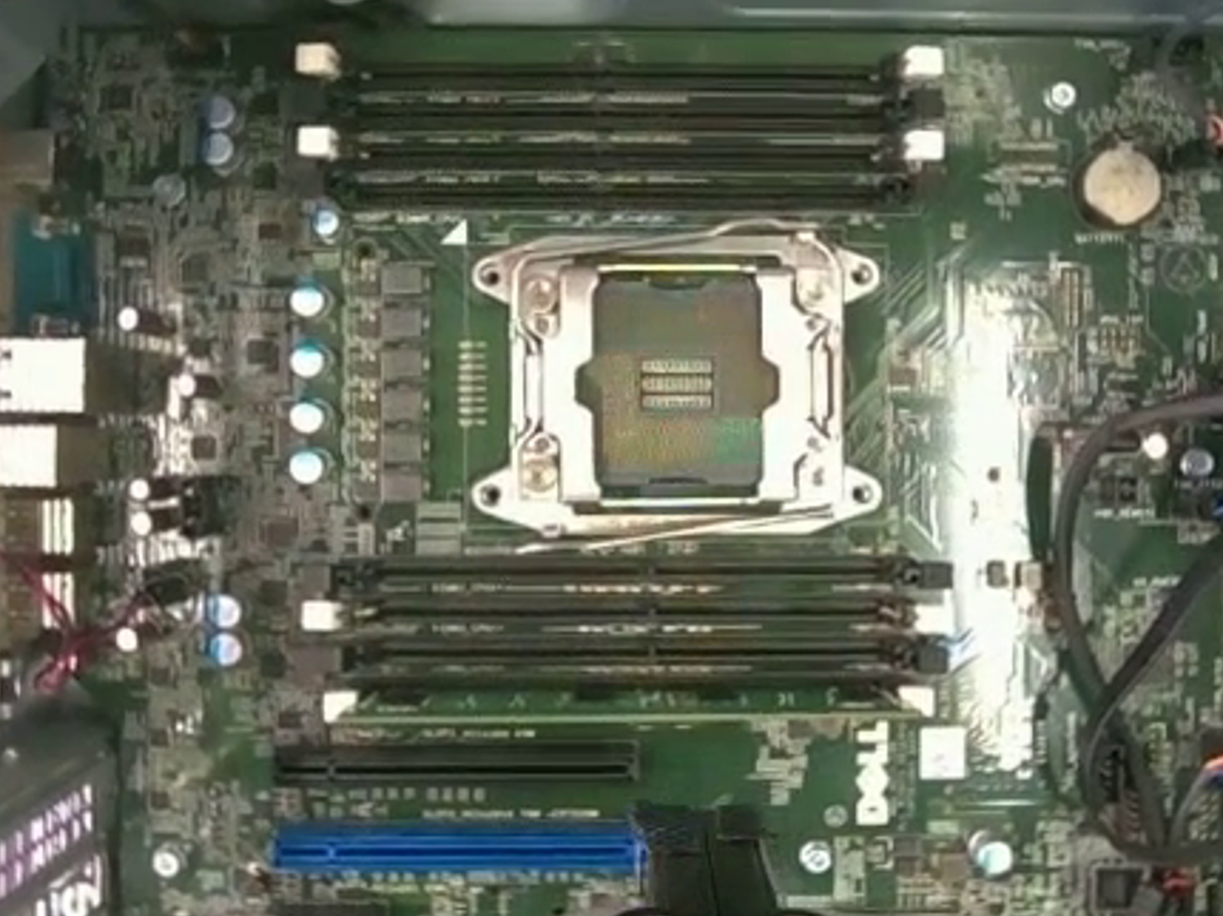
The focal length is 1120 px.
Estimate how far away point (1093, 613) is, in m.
0.292
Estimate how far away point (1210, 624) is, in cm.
29.2
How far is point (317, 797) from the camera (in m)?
0.289
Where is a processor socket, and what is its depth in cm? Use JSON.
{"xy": [678, 362], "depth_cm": 28.8}
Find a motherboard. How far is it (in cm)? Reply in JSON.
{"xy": [575, 411], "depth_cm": 28.2}
